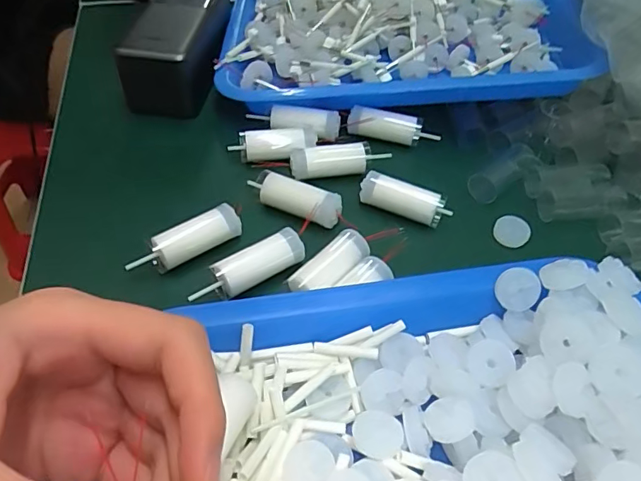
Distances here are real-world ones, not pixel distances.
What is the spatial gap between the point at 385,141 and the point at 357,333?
0.17m

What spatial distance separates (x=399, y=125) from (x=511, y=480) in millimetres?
244

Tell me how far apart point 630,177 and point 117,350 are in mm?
353

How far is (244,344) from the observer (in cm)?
22.4

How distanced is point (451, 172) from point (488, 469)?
217 millimetres

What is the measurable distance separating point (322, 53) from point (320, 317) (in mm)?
235

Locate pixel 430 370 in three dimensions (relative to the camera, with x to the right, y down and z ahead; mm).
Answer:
(49, 58, 221)

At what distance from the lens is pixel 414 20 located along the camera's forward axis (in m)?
0.39

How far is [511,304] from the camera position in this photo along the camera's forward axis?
24.2 centimetres

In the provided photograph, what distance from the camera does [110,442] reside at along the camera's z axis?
0.521ft

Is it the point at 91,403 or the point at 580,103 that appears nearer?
the point at 91,403

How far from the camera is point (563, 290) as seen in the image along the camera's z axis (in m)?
0.23

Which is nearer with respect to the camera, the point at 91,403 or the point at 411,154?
the point at 91,403

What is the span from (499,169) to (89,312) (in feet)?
0.88

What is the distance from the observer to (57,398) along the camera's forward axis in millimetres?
153

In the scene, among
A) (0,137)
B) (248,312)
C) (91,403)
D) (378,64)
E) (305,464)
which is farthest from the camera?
(0,137)

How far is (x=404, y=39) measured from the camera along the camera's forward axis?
0.41 metres

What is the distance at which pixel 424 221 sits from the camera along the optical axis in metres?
0.31

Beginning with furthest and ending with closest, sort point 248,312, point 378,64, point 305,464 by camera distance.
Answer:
point 378,64 → point 248,312 → point 305,464

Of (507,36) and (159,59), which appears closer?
(159,59)

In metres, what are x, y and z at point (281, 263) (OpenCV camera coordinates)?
(-0.022, 0.013, 0.275)

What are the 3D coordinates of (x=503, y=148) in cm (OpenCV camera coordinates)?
(12.7, -6.4, 34.3)

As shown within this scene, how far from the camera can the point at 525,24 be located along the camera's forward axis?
0.39 metres
